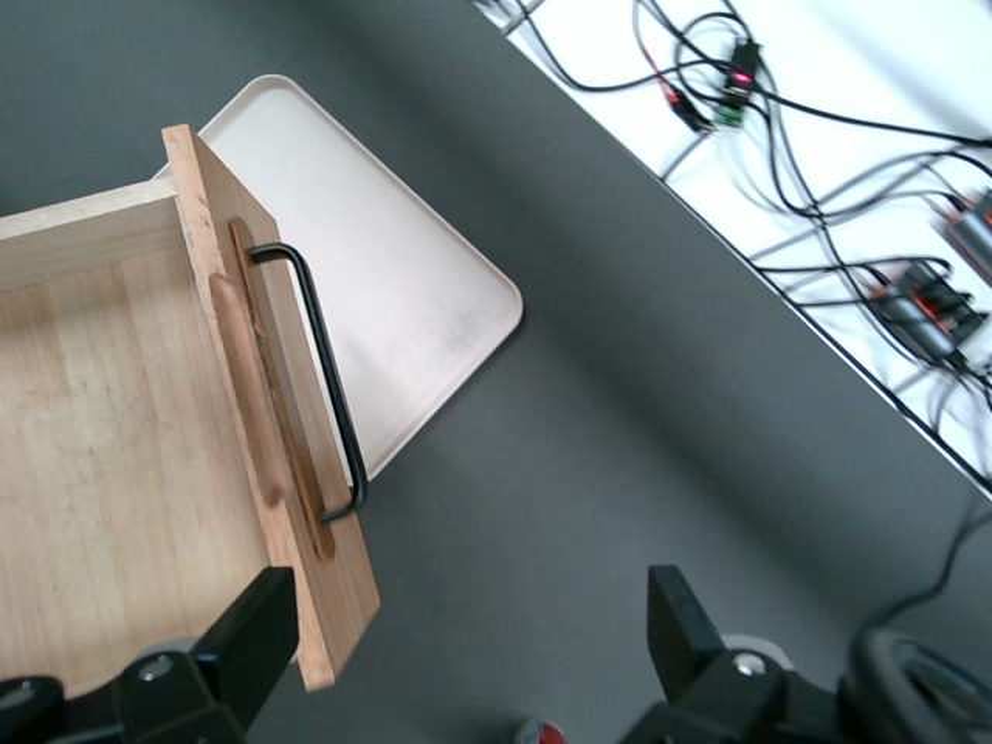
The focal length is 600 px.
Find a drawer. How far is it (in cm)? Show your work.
Position in the image: (171, 461)
Endpoints: (189, 129), (189, 636)
Apparent size = 636 - 129 = 507 px
Physical size: about 29.8 cm
Distance = focal length * physical size / apparent size = 600 * 29.8 / 507 = 35.3 cm
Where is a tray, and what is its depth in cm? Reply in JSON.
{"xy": [419, 309], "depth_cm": 61.2}
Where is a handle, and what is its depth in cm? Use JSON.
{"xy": [270, 251], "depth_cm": 33.9}
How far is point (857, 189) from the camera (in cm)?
62.9
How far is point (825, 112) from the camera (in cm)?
63.5
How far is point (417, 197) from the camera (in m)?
0.617
